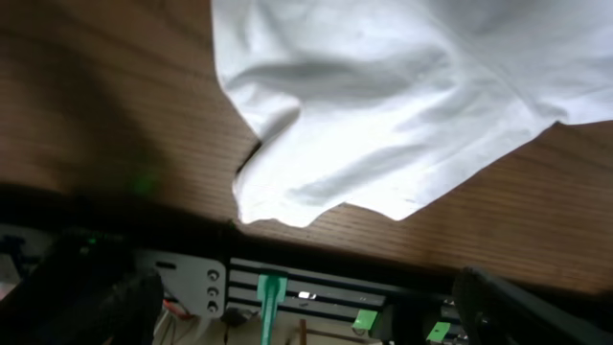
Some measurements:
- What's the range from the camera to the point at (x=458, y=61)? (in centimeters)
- 17.1 cm.
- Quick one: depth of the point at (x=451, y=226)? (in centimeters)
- 23.0 cm.
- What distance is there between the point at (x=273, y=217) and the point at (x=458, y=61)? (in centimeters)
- 15.6 cm.
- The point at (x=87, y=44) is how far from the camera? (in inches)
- 7.0 in.
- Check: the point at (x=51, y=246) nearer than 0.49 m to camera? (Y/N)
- Y.
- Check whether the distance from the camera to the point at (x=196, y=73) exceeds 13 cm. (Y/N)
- Y.
